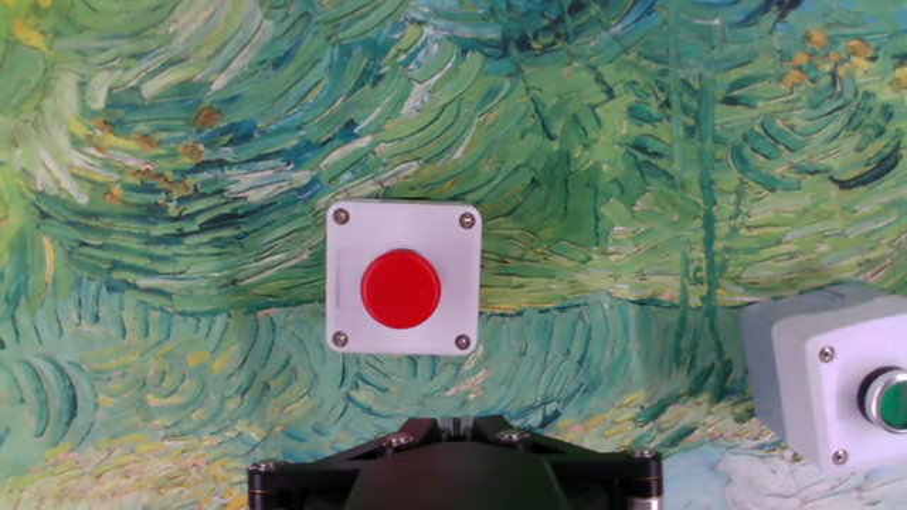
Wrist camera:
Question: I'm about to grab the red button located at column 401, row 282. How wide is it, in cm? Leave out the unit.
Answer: 3.4

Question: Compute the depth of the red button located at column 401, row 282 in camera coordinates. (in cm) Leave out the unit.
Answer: 27.7

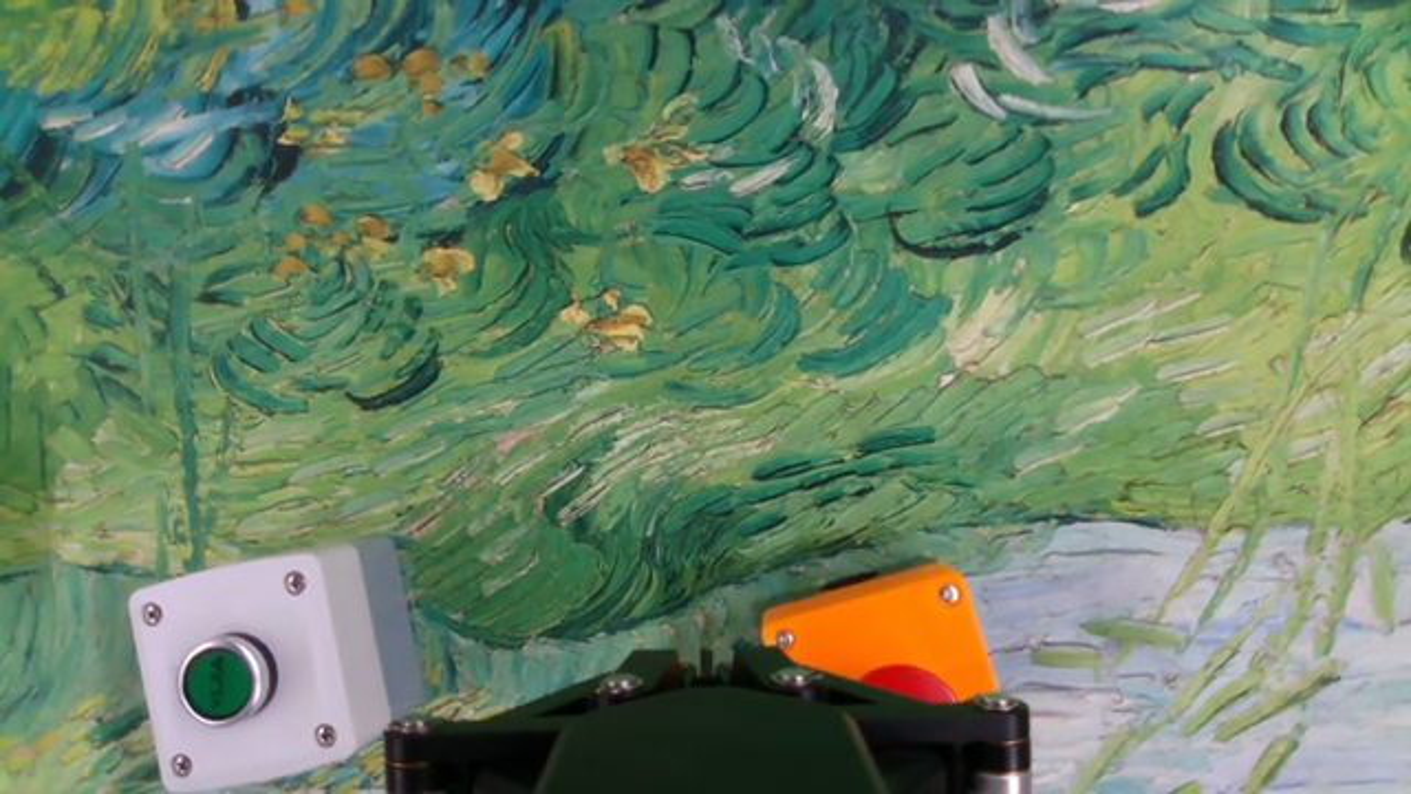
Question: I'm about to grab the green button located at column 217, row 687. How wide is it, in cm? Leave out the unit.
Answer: 2.3

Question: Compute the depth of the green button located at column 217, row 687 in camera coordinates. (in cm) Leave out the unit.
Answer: 33.3

